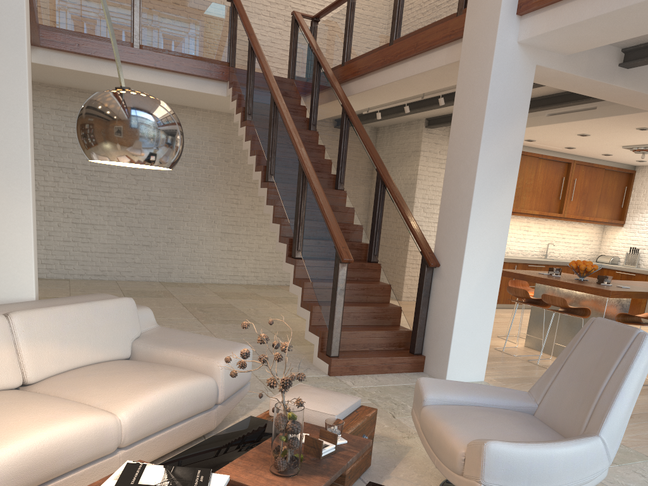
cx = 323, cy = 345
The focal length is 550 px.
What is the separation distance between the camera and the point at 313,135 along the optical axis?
24.1 feet

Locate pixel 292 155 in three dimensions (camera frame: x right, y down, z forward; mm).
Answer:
(-332, -1972, 5731)

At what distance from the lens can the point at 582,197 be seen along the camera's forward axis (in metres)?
10.3

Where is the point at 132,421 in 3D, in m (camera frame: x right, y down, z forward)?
(-0.93, 0.37, 2.68)

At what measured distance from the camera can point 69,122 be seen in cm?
830

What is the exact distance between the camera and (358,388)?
461 cm

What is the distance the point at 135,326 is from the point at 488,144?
3.15 m

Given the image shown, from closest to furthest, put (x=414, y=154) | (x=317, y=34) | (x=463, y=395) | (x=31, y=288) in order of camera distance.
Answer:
(x=463, y=395) → (x=31, y=288) → (x=317, y=34) → (x=414, y=154)

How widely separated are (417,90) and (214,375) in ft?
15.5

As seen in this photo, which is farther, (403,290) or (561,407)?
(403,290)

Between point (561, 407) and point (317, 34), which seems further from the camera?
point (317, 34)

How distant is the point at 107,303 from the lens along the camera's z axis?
342 centimetres

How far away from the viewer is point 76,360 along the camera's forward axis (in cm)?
317

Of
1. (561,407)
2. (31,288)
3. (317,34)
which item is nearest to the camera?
(561,407)

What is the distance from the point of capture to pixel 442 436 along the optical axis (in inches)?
107

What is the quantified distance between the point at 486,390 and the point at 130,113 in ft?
7.79

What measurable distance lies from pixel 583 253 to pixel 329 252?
8.25 m

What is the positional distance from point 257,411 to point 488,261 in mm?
2472

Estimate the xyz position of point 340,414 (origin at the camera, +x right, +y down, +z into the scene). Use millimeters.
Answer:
(84, 359, 2872)

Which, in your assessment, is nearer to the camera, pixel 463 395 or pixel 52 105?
pixel 463 395

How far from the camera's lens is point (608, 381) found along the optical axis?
2.66 metres

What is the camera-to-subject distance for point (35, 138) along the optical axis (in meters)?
8.17

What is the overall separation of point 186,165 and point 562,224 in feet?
23.6
